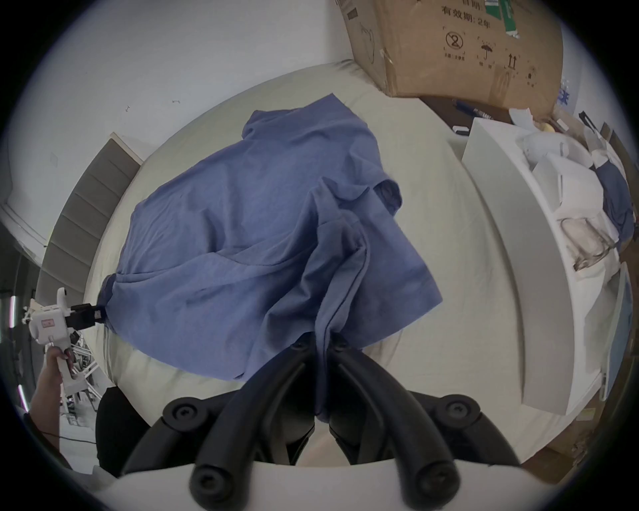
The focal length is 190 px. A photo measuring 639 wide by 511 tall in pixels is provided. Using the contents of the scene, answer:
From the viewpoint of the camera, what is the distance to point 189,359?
0.16 metres

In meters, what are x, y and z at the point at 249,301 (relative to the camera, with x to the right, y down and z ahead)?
(-0.064, 0.042, 0.164)

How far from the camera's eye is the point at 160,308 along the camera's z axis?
0.623ft

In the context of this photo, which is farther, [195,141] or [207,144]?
[195,141]

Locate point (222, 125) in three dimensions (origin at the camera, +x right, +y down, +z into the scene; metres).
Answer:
(-0.286, -0.387, 0.428)

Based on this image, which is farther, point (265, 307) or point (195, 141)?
point (195, 141)

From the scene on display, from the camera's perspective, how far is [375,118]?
24.4 centimetres

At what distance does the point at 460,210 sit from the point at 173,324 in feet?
1.15

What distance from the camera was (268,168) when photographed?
0.24 meters

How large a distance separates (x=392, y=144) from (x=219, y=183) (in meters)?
0.26

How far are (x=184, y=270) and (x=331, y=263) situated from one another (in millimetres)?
178

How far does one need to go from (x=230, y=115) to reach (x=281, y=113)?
13.10 inches

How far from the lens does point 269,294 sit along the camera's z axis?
6.34 inches

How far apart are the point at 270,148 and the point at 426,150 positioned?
0.22 metres

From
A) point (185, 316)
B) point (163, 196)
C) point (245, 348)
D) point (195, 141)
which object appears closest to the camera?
point (245, 348)

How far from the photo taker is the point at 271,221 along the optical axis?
0.20 m

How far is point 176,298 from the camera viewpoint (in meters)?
0.19

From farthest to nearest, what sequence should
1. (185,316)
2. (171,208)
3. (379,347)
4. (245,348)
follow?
(171,208) > (185,316) > (245,348) > (379,347)

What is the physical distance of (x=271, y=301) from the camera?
16.0cm

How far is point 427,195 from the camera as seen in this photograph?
6.63 inches

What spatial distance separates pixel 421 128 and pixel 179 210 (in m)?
0.41

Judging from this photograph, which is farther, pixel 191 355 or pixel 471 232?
pixel 191 355

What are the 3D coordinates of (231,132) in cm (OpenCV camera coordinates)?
(-21.5, -30.1, 36.9)
